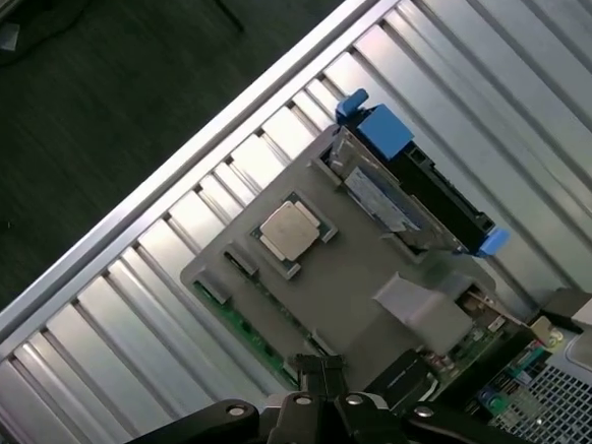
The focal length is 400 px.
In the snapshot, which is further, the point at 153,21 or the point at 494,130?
the point at 153,21

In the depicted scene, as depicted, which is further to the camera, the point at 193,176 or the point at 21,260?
the point at 21,260

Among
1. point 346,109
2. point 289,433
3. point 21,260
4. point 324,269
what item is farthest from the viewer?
point 21,260

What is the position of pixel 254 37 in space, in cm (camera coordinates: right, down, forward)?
(-12.9, -58.1, 124.9)

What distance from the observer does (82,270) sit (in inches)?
14.92

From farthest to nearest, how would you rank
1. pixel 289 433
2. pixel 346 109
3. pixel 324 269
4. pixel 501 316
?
pixel 324 269 → pixel 501 316 → pixel 346 109 → pixel 289 433

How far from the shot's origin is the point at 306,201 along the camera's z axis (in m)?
0.360

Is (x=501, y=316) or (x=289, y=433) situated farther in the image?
(x=501, y=316)

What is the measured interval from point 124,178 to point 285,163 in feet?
3.250

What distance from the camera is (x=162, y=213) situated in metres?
0.380

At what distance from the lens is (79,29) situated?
1.269m

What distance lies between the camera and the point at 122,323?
37.6 cm

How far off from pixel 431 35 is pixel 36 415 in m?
0.521

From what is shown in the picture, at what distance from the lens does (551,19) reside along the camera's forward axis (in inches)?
14.99

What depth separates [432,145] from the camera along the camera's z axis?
0.377m

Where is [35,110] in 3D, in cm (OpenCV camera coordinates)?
(-82.2, -35.3, 125.5)

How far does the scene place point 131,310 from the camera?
1.237 ft

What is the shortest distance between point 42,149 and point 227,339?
1183 mm

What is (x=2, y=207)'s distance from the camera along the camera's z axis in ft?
4.051

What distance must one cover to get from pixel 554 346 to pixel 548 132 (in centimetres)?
19.8

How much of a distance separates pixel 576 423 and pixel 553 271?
0.503ft

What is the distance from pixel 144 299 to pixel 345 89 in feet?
0.901

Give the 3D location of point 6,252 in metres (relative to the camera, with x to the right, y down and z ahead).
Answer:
(-0.887, 0.094, 1.225)
